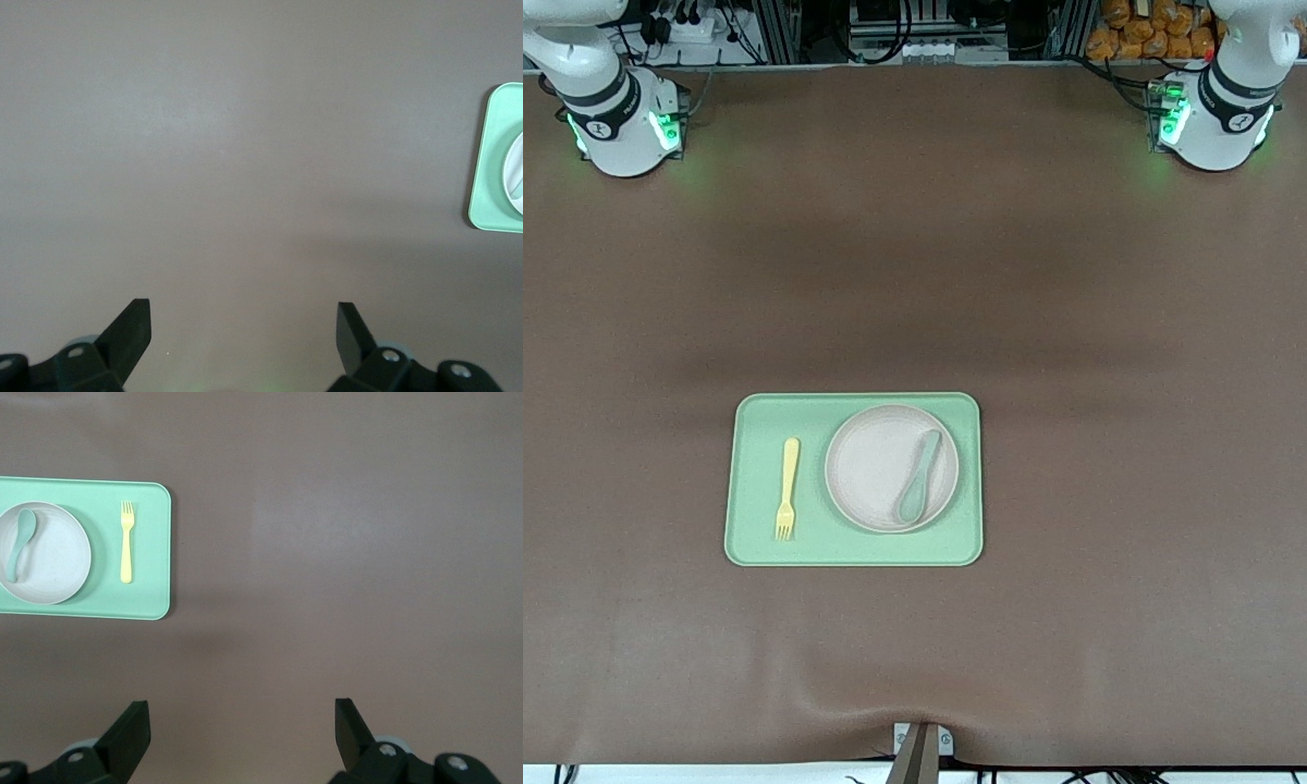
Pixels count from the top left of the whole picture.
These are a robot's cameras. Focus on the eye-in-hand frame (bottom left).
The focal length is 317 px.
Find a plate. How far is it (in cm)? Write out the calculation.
Location: (49, 560)
Endpoints: (46, 503), (46, 603)
Size in the image = 603 - 503 = 100 px
Real size: about 19.8 cm
Depth = focal length * real size / size in the image = 317 * 19.8 / 100 = 62.8 cm
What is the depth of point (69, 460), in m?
0.603
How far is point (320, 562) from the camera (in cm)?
61.6
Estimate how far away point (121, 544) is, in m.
0.618
